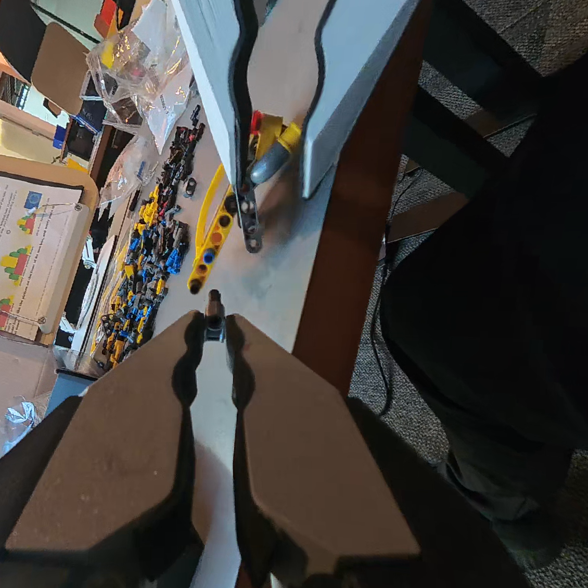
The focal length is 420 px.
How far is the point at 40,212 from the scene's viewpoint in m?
0.641

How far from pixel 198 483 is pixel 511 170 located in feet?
0.747

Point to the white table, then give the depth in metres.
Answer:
(279, 284), 0.188 metres

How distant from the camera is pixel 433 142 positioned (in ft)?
2.700

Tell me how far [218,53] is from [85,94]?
223.9cm

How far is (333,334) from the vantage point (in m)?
0.173

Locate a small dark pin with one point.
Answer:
(214, 308)

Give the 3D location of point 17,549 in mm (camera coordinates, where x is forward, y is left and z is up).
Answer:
(52, 42, -39)

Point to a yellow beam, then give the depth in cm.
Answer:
[217,241], 19.3 cm

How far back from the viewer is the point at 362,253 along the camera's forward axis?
187 mm

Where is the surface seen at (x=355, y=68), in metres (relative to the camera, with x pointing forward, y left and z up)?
(0.139, -0.015, 0.063)

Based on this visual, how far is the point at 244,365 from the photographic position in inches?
4.08

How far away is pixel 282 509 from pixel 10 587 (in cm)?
4.2

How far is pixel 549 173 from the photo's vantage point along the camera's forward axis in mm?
232

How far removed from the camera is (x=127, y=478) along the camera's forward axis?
67mm

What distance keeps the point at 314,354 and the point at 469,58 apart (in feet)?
2.987

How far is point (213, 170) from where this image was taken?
0.336 m

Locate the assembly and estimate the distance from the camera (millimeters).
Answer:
(279, 136), 177 millimeters
